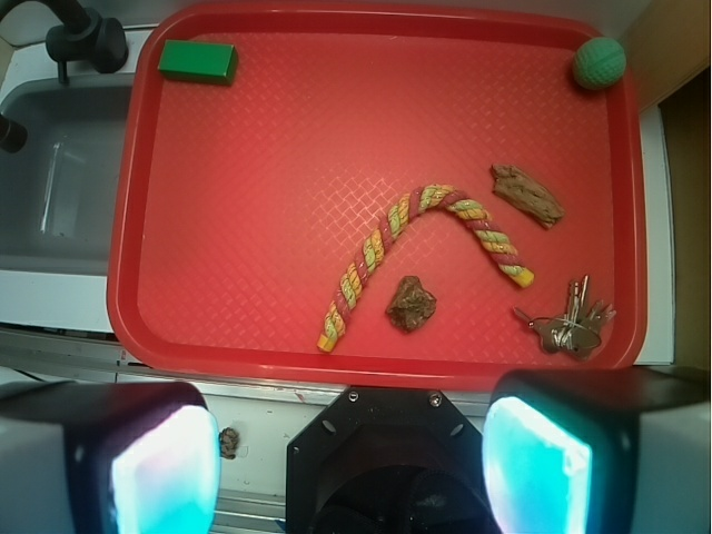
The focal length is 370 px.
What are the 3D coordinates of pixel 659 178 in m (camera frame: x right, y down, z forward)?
(0.267, -0.078, 0.281)

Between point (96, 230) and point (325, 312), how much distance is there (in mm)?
210

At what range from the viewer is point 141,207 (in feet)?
0.973

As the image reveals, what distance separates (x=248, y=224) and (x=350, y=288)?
3.83 inches

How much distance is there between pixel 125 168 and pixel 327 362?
0.739 feet

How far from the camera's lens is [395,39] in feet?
0.988

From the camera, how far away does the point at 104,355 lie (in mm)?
295

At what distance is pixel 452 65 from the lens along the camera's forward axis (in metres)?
0.297

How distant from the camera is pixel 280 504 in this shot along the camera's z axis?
0.899 feet

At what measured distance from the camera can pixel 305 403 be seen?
0.280 meters

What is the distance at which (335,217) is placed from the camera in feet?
0.950

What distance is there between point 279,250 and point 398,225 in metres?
0.094

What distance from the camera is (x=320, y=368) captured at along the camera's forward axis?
0.885ft

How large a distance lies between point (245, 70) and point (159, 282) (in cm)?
19.2

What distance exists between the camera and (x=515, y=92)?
292 mm

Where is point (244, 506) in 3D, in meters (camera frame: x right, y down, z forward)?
(-0.073, 0.181, 0.274)

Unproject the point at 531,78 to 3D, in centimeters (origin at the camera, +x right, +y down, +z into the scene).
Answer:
(16.1, -16.2, 29.3)

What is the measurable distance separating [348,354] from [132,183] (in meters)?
0.221
